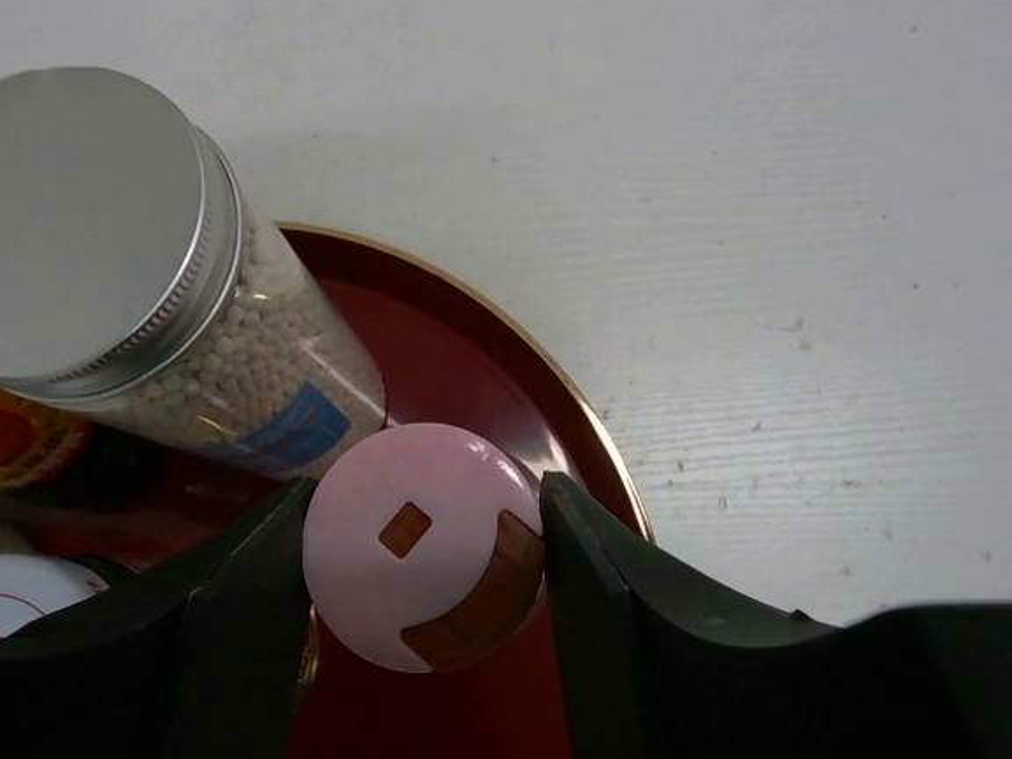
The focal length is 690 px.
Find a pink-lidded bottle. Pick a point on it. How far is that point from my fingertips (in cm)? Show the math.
Where the fingertips would meet: at (429, 491), depth ≈ 14.9 cm
Pink-lidded bottle: at (426, 547), depth ≈ 12.4 cm
Forward = object depth - fingertip depth = 12.4 - 14.9 = -2.5 cm
Right of the fingertips ≈ 0.0 cm
Down from the fingertips ≈ 0.7 cm
Total distance = √(forward² + right² + down²) = √((-2.5)² + 0.0² + 0.7²) = 2.6 cm
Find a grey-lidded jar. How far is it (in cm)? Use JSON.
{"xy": [64, 236], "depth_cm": 11.2}
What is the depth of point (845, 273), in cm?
25.4
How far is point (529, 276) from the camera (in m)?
0.265
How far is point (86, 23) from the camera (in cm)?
31.5
